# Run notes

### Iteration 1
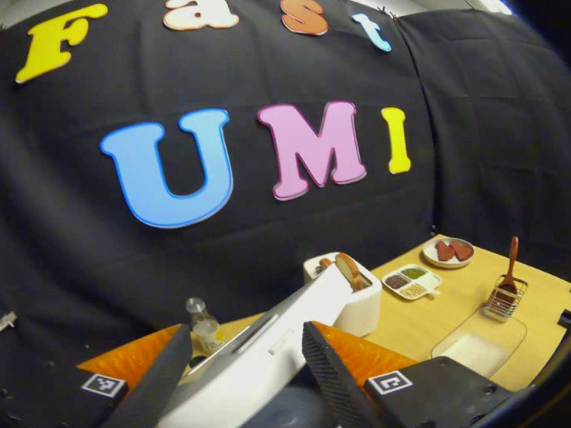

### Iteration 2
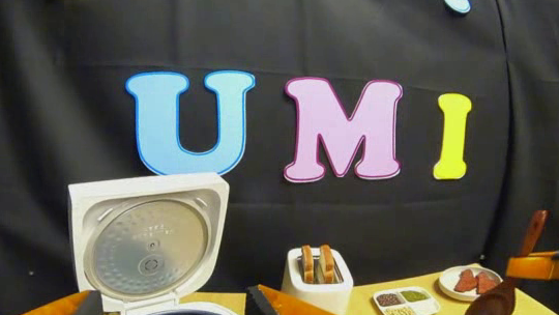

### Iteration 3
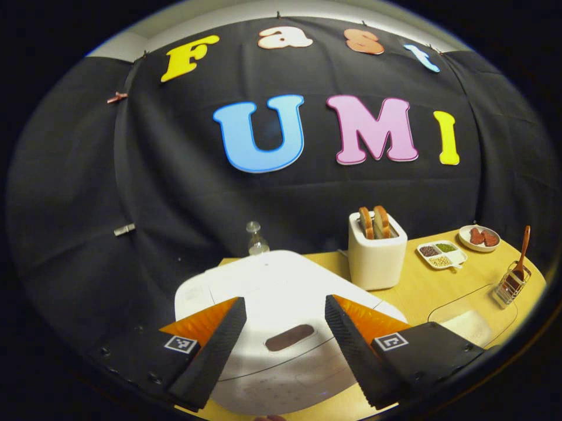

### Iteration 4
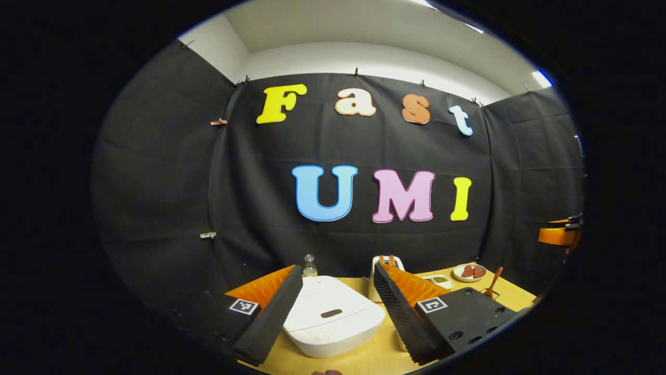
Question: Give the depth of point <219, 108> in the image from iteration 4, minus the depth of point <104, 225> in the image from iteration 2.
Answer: 38.4 centimeters

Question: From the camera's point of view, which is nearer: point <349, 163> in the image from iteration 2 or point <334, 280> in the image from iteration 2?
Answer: point <334, 280> in the image from iteration 2

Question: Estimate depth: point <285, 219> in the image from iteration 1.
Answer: 69.7 centimeters

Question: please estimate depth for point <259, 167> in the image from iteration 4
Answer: 81.3 centimeters

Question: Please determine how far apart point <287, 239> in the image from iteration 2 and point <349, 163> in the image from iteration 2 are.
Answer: 28.5 centimeters

